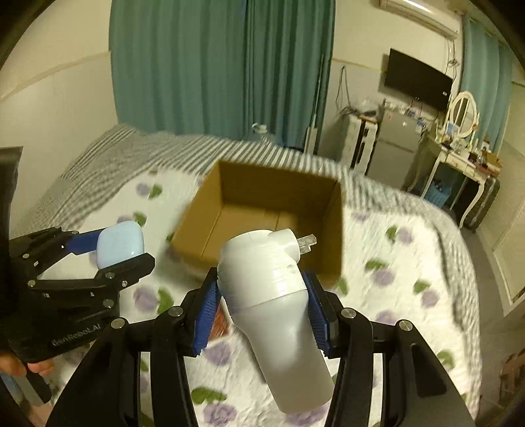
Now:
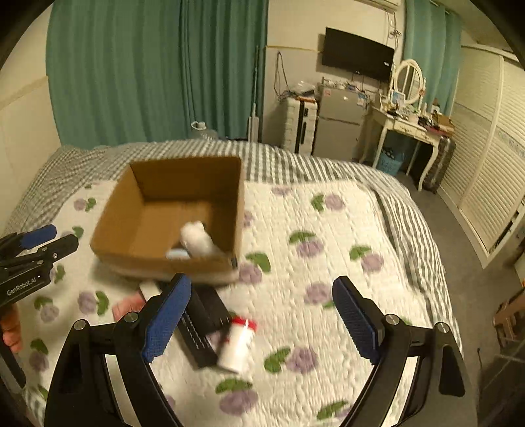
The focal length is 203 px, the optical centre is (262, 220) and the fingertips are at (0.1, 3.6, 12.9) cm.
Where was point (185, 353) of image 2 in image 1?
[255, 365]
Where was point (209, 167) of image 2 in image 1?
[306, 183]
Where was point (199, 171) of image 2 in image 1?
[292, 185]
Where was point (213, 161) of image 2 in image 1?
[310, 179]
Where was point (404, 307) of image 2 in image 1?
[449, 342]
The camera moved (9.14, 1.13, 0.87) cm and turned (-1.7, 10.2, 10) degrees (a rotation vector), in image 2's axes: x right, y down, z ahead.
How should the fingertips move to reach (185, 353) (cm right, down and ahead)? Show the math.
In image 1: (255, 365)
Lens distortion: too large to triangulate
Estimated depth ≈ 22.2 cm
Right of the camera ≈ -10.7 cm
Down from the camera ≈ 18.5 cm
From the fingertips = (right, down, depth) - fingertips = (-10.7, 18.5, 22.2) - (0.1, 3.6, 12.9) = (-10.8, 14.9, 9.3) cm
Would the fingertips close on that exact spot? no
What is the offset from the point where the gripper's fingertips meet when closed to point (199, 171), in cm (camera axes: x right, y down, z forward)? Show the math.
In image 1: (292, 185)
Lens distortion: too large to triangulate
Estimated depth ≈ 34.0 cm
Right of the camera ≈ -11.2 cm
Down from the camera ≈ -8.7 cm
From the fingertips = (right, down, depth) - fingertips = (-11.2, -8.7, 34.0) - (0.1, 3.6, 12.9) = (-11.3, -12.3, 21.1) cm
Would the fingertips close on that exact spot? no
